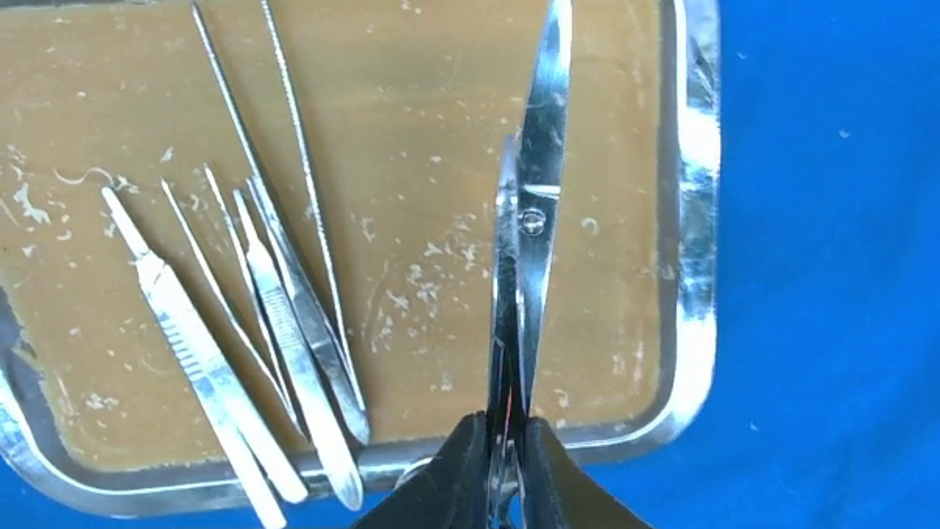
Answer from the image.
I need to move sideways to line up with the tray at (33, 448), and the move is 0.173 meters left.
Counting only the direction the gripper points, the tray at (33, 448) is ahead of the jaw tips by 0.034 meters.
